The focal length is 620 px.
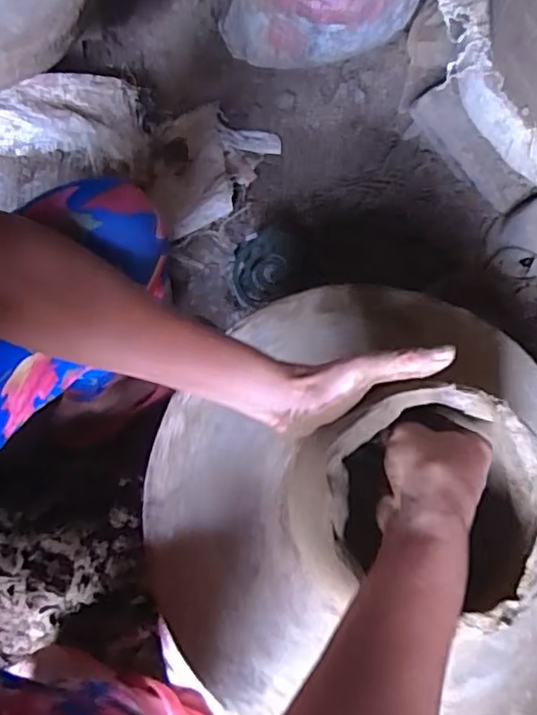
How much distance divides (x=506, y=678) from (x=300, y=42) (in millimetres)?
832

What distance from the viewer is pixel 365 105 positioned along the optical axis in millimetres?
940

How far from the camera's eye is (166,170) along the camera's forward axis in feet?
2.977

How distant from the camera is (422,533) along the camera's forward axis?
1.058 feet

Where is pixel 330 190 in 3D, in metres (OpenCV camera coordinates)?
(0.090, -0.246, 0.891)

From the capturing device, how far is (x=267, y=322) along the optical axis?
1.751 feet

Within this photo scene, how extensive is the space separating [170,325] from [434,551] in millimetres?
190

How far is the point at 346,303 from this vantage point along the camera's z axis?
53.8 cm

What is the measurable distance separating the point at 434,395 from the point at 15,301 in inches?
10.15

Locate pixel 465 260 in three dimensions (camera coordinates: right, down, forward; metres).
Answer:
(0.244, -0.123, 0.777)

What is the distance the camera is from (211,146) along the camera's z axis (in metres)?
0.928

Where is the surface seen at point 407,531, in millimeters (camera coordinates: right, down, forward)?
(69, 86, 328)

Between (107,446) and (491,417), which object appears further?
(107,446)

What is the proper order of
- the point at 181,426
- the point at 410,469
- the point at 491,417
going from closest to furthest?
1. the point at 410,469
2. the point at 491,417
3. the point at 181,426

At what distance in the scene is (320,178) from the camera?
0.904 meters

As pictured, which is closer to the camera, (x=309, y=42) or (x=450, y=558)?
(x=450, y=558)

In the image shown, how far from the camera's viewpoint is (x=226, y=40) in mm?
979

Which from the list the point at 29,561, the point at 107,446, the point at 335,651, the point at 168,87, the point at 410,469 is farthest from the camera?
the point at 168,87

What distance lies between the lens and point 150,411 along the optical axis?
0.739 m

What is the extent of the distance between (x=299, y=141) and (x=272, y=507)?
0.641 metres

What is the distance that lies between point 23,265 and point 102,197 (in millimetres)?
76

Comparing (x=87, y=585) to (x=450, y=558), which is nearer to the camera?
(x=450, y=558)

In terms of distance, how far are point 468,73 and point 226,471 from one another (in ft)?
1.712
